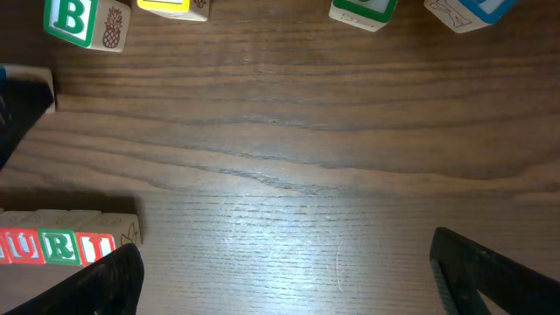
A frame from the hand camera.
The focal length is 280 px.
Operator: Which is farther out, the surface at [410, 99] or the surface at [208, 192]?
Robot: The surface at [208, 192], it's more distant.
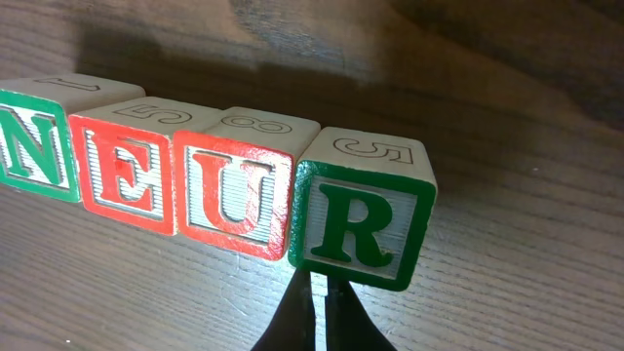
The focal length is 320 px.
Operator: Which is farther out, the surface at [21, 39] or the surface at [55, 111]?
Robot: The surface at [21, 39], it's more distant.
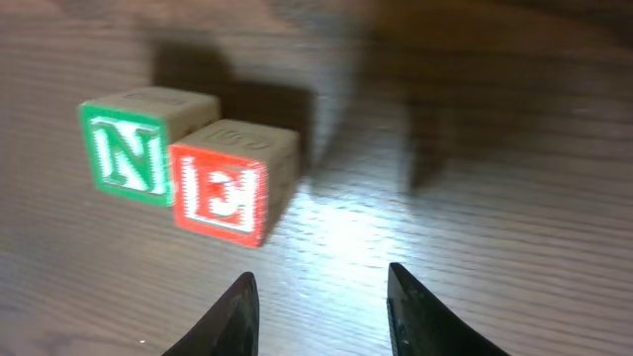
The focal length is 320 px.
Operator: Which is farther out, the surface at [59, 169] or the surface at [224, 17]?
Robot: The surface at [59, 169], it's more distant.
